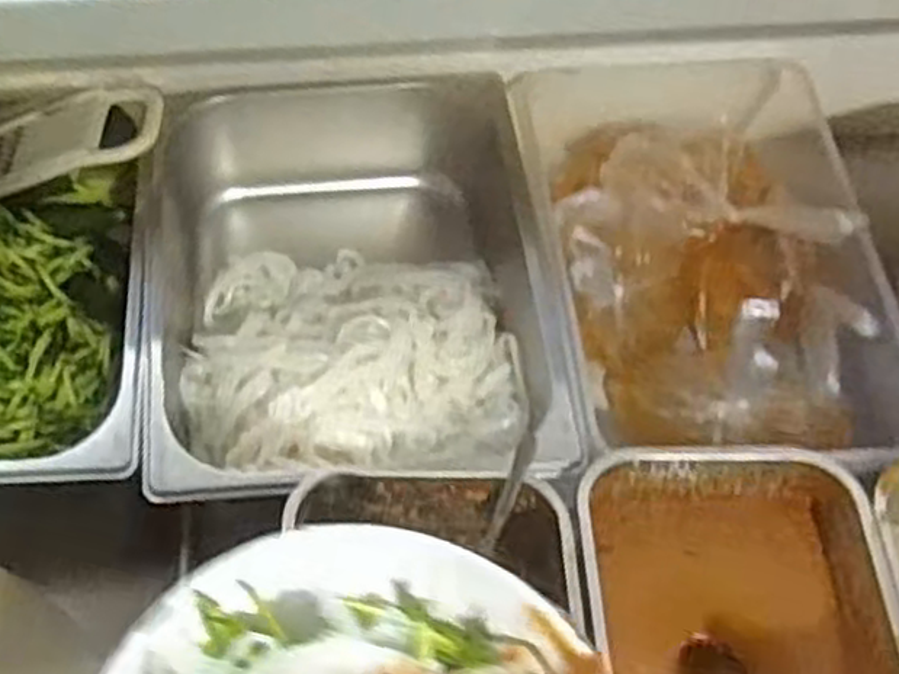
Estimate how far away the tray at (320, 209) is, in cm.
71.0
